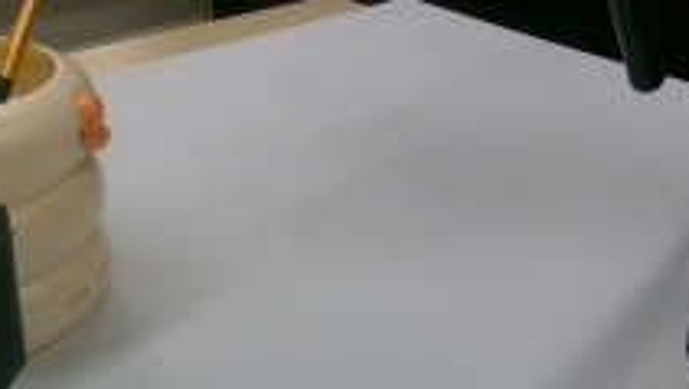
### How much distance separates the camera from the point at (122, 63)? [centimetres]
57.0cm

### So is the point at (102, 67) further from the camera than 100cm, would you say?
no

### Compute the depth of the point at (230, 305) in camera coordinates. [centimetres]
29.4cm

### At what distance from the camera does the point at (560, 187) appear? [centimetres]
41.1cm

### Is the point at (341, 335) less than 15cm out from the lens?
no

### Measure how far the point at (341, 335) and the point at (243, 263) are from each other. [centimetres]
6.2cm

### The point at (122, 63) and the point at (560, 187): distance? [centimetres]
35.8cm

